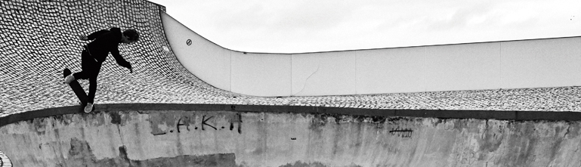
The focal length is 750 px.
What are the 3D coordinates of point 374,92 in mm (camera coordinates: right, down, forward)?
(1927, 209, 17304)

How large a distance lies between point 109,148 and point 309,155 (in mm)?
3158

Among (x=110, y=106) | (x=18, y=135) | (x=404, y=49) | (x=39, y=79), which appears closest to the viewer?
(x=18, y=135)

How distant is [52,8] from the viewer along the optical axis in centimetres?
1763

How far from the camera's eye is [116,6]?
19.2 metres

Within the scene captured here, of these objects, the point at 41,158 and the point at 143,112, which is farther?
the point at 143,112

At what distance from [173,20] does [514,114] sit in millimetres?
11228

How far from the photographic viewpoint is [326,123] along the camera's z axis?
12.6 metres

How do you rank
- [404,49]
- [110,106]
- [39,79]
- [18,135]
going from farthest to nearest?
[404,49] → [39,79] → [110,106] → [18,135]

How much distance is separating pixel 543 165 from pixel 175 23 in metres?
12.1

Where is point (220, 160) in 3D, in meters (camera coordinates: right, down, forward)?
(-1.14, 1.26, 12.35)

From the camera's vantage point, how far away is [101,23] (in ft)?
59.5

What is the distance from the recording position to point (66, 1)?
1814 centimetres

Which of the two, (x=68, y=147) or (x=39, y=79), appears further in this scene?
(x=39, y=79)

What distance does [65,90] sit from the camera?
13.0 m

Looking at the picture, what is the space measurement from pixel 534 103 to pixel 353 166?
3027mm

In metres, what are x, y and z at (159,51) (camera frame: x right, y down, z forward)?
(-3.27, -0.81, 18.81)

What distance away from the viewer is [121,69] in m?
16.5

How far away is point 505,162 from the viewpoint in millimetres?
10030

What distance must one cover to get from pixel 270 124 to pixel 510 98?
13.9 feet

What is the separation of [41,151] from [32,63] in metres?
5.30

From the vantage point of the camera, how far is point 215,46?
748 inches

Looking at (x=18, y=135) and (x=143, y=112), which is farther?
(x=143, y=112)
